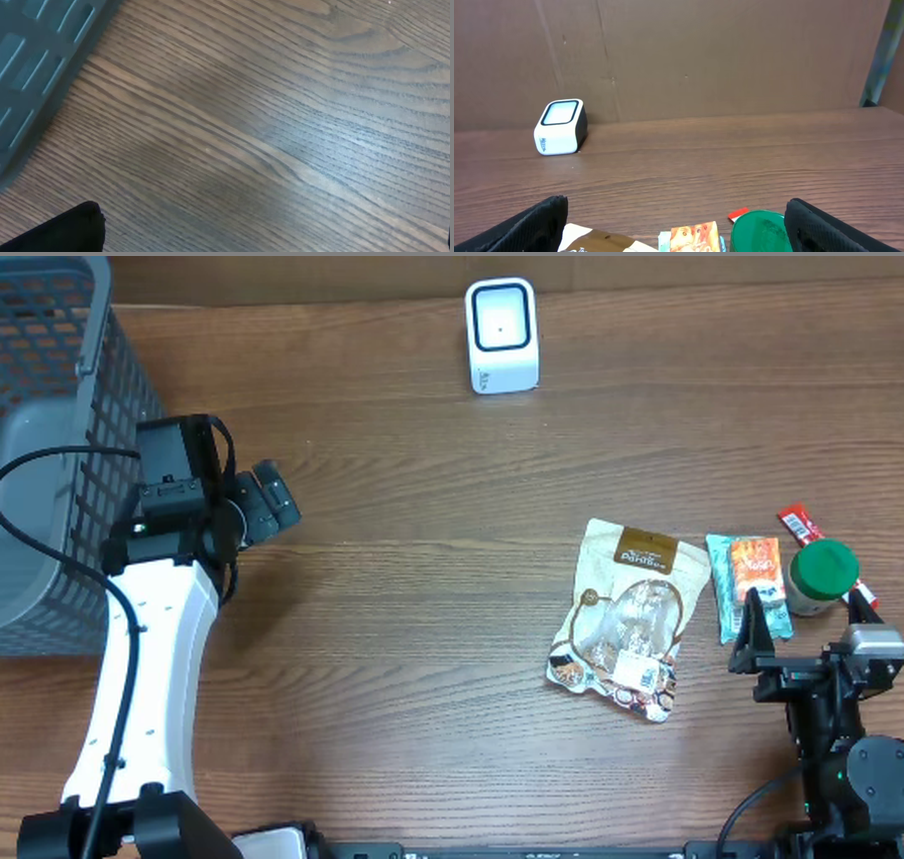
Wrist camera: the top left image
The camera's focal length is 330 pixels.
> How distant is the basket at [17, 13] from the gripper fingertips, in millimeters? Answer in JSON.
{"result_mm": 142}
